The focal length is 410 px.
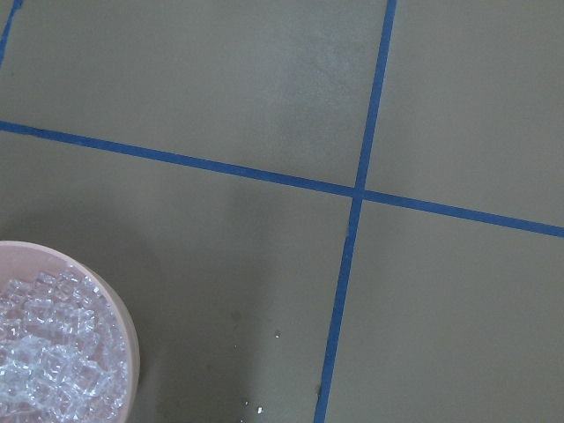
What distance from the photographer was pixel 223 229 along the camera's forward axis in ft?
1.335

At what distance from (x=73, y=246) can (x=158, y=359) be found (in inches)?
5.50

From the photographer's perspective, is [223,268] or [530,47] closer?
[223,268]

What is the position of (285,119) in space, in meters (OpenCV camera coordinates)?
(0.002, -0.095, 0.425)

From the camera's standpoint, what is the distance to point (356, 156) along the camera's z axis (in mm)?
419

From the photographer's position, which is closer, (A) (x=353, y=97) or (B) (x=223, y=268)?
(B) (x=223, y=268)

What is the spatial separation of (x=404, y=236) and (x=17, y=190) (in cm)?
39.4

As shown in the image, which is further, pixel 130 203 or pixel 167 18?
pixel 167 18

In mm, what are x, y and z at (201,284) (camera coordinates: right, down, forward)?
(-80, 72, 398)

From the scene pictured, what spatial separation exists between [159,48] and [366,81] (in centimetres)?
22.4

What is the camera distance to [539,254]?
40.4cm

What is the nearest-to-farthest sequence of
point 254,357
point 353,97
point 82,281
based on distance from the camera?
point 82,281
point 254,357
point 353,97

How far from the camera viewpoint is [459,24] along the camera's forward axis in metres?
0.444

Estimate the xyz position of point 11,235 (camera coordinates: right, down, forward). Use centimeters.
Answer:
(-27.0, 2.6, 40.5)

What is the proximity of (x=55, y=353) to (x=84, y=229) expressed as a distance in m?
0.120

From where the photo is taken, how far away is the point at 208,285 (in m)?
0.398

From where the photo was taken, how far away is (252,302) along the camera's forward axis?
396 mm

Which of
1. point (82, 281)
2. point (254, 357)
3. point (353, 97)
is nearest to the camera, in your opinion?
point (82, 281)

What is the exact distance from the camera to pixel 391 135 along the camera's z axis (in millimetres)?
423

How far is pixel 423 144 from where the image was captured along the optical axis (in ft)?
1.383

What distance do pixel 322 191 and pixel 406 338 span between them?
0.539 ft

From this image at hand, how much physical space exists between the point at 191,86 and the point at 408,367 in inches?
14.03

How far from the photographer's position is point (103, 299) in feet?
1.164
